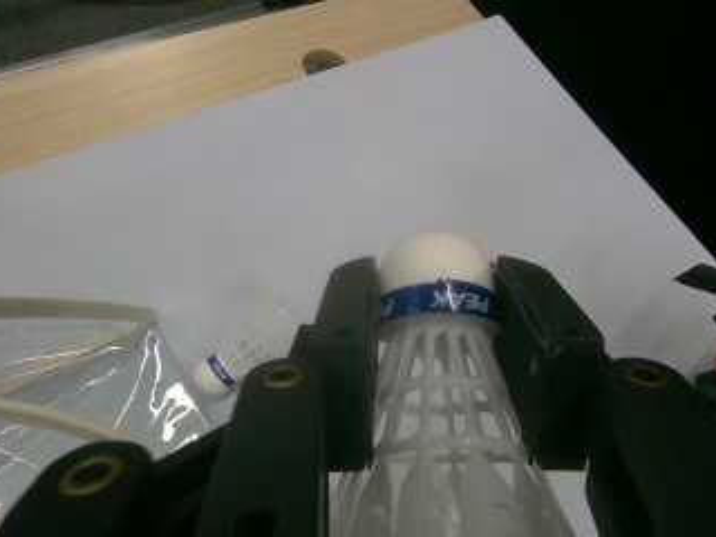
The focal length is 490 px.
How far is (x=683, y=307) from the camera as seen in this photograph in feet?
1.58

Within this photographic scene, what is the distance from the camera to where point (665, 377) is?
69 mm

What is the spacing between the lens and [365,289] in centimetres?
9.6

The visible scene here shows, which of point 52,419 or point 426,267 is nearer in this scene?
point 426,267

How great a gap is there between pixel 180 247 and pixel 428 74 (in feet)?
1.05

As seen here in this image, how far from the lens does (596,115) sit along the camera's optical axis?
0.64 meters

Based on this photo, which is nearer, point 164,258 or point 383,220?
point 164,258

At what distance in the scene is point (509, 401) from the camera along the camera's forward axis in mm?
87

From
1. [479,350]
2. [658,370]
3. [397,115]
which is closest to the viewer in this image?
[658,370]

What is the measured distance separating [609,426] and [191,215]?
369 mm

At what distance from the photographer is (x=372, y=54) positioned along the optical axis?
0.54m

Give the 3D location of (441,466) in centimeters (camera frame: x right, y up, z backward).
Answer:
(1.3, -3.0, -7.3)

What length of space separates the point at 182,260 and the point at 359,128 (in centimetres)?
20.7

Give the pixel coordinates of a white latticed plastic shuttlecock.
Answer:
(441, 392)

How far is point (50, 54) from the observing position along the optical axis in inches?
45.86

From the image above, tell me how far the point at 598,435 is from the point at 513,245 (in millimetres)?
406

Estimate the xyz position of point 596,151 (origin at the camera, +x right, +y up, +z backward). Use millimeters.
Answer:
(275, 136, -541)

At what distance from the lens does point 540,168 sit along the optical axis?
508 mm
